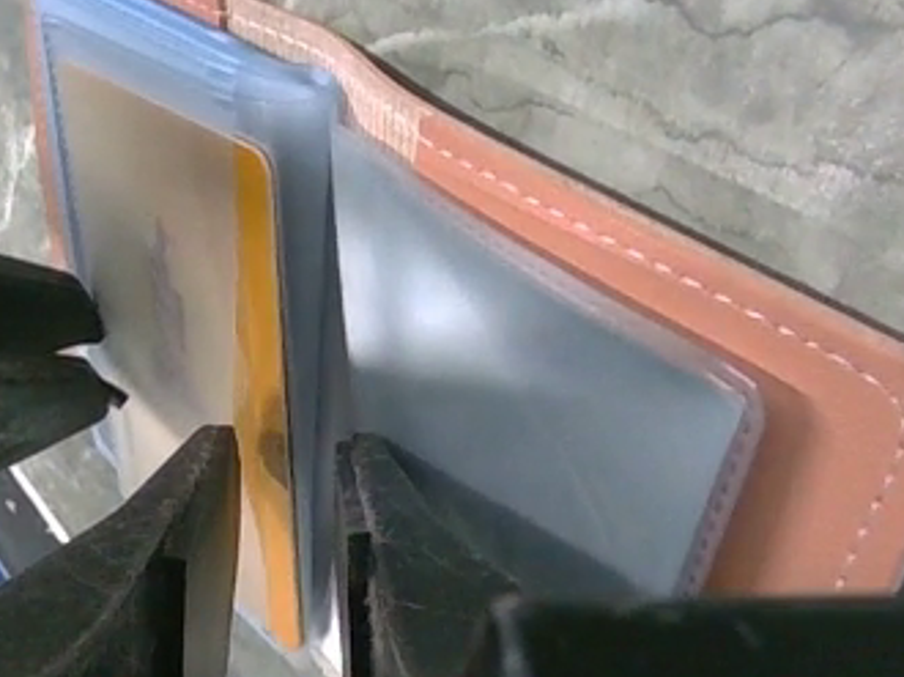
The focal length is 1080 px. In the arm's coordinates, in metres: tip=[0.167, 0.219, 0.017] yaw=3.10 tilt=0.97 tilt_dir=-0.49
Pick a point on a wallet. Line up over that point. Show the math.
Wallet: at (319, 261)
Spot straight below the gripper: (309, 436)
Offset right in the picture ≈ -0.004 m
Offset up in the picture ≈ 0.024 m
Picture right, in the arm's axes = (cos(yaw), sin(yaw)) = (cos(3.10), sin(3.10)) = (-0.999, 0.042)
Picture up, in the arm's axes = (-sin(yaw), cos(yaw)) = (-0.042, -0.999)
Move = offset right × picture right + offset up × picture up = -0.004 × (-0.999, 0.042) + 0.024 × (-0.042, -0.999) = (0.003, -0.024) m
Target = tip + move = (0.167, 0.219) + (0.003, -0.024) = (0.170, 0.195) m
Distance to move = √(0.003² + (-0.024)²) = 0.024 m
Lined up to begin with (within 0.02 m)? 0.024 ≥ 0.02, so no
